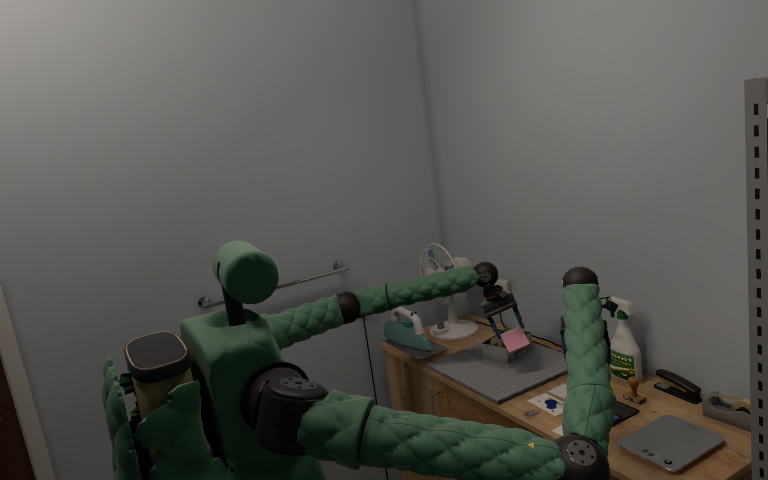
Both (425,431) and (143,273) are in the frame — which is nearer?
(425,431)

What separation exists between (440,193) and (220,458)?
5.768 ft

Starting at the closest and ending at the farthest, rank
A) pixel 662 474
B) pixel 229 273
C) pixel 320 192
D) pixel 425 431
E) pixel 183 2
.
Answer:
pixel 425 431 < pixel 229 273 < pixel 662 474 < pixel 183 2 < pixel 320 192

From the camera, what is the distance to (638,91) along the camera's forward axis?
1699 millimetres

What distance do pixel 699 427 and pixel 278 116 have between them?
1.763m

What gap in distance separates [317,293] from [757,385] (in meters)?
1.665

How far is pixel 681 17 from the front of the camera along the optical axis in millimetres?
1541

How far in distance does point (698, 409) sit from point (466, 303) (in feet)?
3.914

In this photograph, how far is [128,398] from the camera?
6.992ft

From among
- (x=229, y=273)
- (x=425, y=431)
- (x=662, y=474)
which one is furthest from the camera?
(x=662, y=474)

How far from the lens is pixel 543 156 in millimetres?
2084

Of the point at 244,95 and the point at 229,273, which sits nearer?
the point at 229,273

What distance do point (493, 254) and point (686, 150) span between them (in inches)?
38.46

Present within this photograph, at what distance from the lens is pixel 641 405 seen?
1714 millimetres

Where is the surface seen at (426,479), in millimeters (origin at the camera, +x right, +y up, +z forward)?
(176, -992, 2409)

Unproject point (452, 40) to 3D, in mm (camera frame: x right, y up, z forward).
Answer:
(281, 817, 2382)

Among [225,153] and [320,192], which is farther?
[320,192]

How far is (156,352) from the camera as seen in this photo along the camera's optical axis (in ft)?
3.978

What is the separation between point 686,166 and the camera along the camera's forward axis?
162.1 cm

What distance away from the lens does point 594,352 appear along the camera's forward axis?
1.216 meters

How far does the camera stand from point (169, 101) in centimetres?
209.4

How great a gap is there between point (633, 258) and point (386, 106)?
121.9 cm

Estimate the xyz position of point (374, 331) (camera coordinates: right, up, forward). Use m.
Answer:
(-0.043, -0.412, 2.616)
